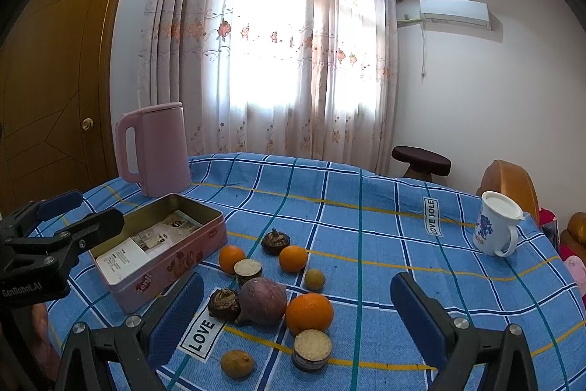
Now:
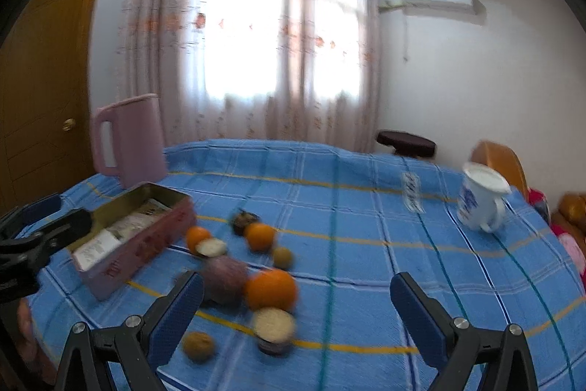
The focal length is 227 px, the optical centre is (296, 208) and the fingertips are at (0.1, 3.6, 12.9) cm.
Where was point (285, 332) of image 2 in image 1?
[322, 351]
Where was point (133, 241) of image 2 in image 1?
[165, 255]
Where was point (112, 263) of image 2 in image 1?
[142, 276]
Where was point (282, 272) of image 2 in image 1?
[317, 295]
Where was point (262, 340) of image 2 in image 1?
[302, 359]
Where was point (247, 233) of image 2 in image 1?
[280, 254]
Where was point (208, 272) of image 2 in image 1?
[247, 293]
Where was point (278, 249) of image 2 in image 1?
[310, 271]
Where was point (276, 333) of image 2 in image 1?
[314, 353]
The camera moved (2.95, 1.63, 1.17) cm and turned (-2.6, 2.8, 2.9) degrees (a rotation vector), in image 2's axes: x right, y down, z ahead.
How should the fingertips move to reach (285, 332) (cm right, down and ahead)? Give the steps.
Match in image 1: (322, 351)
Lens distortion: too large to triangulate
Depth ≈ 15.1 cm
Right of the camera ≈ -0.8 cm
Down from the camera ≈ 9.3 cm
From the fingertips = (right, down, depth) - fingertips = (-0.8, 9.3, 15.1) - (0.1, 3.6, 12.9) = (-0.9, 5.7, 2.2) cm
Would closing now pinch that exact spot? no
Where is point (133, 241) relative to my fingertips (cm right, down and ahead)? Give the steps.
Match in image 1: (165, 255)
Lens distortion: too large to triangulate
Depth ≈ 21.6 cm
Right of the camera ≈ -19.2 cm
Down from the camera ≈ 4.0 cm
From the fingertips = (right, down, depth) - fingertips = (-19.2, 4.0, 21.6) - (0.1, 3.6, 12.9) = (-19.3, 0.4, 8.7) cm
Would closing now pinch that exact spot? no
